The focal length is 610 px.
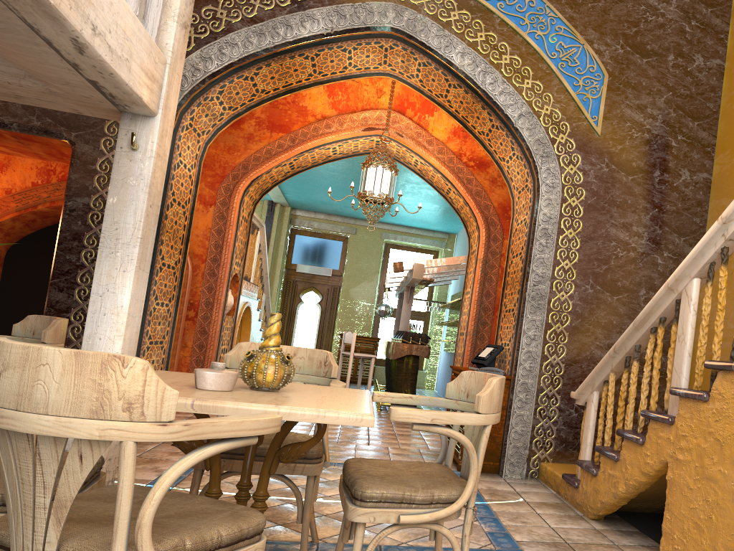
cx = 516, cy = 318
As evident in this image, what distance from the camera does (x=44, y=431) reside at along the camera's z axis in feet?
4.89

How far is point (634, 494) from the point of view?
4538 millimetres

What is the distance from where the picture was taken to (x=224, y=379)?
7.92 feet

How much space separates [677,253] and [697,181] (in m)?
0.88

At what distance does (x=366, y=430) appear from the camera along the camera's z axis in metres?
8.43

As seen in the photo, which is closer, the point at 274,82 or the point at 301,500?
the point at 301,500

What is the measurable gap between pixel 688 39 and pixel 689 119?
932mm

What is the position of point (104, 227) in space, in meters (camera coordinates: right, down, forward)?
(-2.47, -0.55, 3.67)

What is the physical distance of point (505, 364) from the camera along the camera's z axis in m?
6.83

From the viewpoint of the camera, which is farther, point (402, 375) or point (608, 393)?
point (402, 375)

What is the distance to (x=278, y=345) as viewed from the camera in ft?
8.68

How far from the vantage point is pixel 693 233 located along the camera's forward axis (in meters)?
7.00

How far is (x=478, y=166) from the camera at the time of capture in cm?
967

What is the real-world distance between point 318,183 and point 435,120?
4.93 m

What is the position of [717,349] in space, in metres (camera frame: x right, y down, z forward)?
(1.24, 0.19, 3.71)

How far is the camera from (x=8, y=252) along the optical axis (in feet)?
28.9

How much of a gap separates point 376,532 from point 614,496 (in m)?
1.78

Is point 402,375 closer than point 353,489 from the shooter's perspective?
No

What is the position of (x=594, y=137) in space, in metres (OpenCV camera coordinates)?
(0.85, -2.00, 6.73)

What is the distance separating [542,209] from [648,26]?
8.22 ft

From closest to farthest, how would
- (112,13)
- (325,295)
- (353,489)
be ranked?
(353,489), (112,13), (325,295)

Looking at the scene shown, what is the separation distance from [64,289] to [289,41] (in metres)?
3.06

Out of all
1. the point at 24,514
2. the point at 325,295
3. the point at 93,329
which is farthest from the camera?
the point at 325,295
